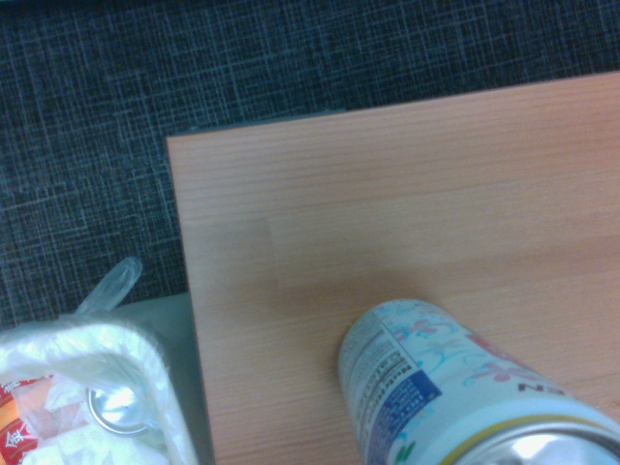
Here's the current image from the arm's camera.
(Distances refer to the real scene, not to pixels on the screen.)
Query: How far is the spot at pixel (x=379, y=82) away from the spot at pixel (x=426, y=214)? No need to be exact.
Result: about 0.46 metres
Query: how far apart the spot at pixel (x=125, y=230) and the spot at pixel (x=291, y=195)
No need to be exact.
Result: about 0.49 metres
Query: What's the straight distance from the spot at pixel (x=176, y=375) over to the spot at pixel (x=108, y=124)? No need to be exact.
Result: about 0.43 metres
Query: How far away does the spot at pixel (x=176, y=375) sit from the point where this was shot? No need to be exact.
Result: about 0.33 metres
